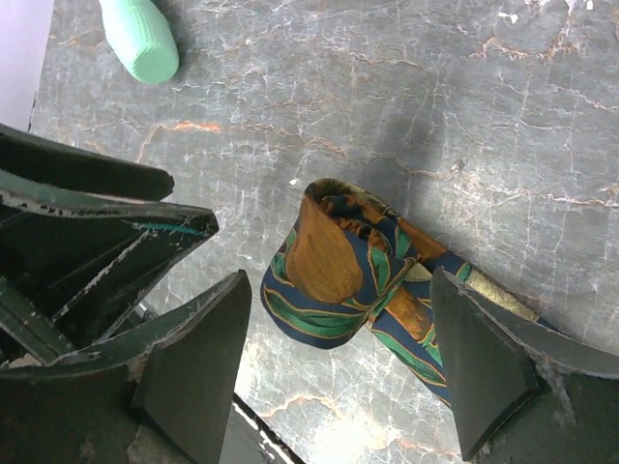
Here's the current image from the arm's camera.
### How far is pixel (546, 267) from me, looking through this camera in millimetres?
As far as I can tell, pixel (546, 267) is 185 millimeters from the camera.

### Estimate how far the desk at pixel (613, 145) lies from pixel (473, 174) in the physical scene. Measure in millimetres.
The actual distance between pixel (473, 174) and the desk at pixel (613, 145) is close to 61 millimeters.

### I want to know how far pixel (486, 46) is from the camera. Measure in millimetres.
The distance from the camera to pixel (486, 46) is 199 millimeters.

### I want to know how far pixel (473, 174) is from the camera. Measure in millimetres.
The camera is separated from pixel (473, 174) by 204 millimeters.

